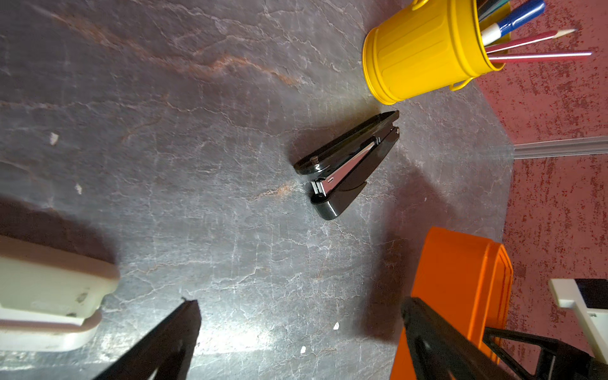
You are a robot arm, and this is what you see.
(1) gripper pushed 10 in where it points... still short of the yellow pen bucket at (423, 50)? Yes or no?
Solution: No.
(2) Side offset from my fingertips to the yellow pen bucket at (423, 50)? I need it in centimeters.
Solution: 12.0 cm to the right.
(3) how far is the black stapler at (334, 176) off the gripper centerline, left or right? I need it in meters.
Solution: 0.033 m to the right.
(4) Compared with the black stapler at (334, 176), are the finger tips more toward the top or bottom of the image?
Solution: Bottom.
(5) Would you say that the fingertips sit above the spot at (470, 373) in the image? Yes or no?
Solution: Yes.
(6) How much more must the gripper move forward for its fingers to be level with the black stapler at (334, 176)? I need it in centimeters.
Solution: About 13.4 cm.
